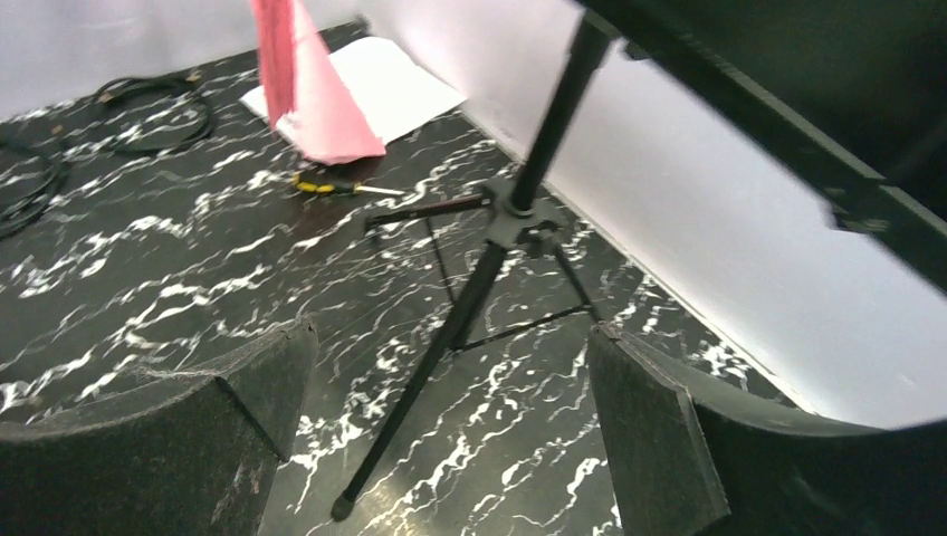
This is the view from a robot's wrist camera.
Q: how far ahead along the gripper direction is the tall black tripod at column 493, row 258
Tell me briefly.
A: Estimated 163 millimetres.
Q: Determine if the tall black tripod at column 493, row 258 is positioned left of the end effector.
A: nope
